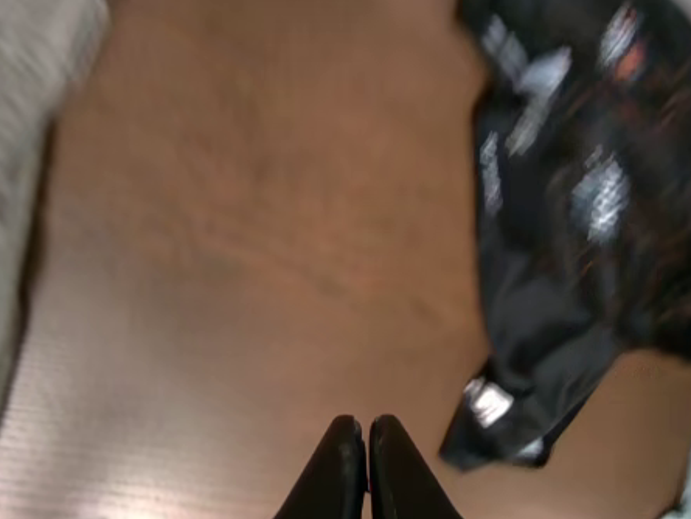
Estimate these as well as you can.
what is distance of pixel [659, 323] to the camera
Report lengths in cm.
53.0 centimeters
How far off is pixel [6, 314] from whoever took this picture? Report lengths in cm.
26.6 centimeters
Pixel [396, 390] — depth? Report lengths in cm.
41.4 centimeters
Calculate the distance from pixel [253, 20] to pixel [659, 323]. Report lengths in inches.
19.7 inches
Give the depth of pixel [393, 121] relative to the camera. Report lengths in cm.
38.9 centimeters
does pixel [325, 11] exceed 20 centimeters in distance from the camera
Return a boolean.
True
